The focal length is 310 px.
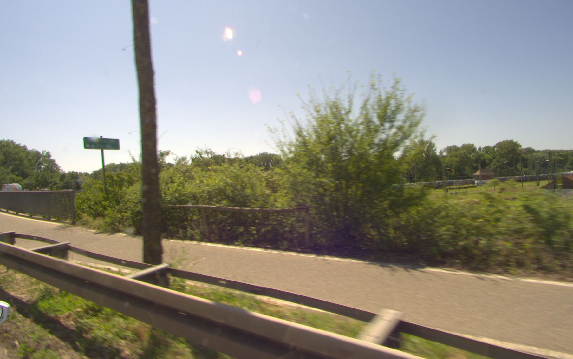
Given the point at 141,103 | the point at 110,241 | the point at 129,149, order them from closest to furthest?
1. the point at 141,103
2. the point at 110,241
3. the point at 129,149

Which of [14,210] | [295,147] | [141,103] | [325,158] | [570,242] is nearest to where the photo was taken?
[141,103]

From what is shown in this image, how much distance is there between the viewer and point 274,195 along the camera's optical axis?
6.64 metres

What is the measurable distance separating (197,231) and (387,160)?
414cm

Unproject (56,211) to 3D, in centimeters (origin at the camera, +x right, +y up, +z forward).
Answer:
(-814, -107, 1101)

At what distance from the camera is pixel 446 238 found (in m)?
4.70

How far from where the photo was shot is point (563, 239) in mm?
4122

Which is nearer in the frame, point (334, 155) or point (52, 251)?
point (334, 155)

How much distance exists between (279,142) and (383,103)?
2.09m

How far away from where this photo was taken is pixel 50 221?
10216 mm

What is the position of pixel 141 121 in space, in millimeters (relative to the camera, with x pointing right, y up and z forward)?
(-1557, 600, 3353)

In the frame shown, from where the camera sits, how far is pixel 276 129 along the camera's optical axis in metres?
5.75

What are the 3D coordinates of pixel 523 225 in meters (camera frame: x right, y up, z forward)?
(3.46, -0.64, 4.53)

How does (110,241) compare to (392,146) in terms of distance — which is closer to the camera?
(392,146)

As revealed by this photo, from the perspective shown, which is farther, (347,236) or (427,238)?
(347,236)

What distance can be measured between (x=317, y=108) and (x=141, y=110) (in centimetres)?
336

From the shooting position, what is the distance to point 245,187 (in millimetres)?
6811

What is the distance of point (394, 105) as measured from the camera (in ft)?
17.7

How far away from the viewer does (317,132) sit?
5828 millimetres

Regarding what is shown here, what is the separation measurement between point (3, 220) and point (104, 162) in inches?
228

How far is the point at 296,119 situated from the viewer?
623cm

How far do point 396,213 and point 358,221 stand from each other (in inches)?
26.6

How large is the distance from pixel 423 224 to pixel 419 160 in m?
1.09
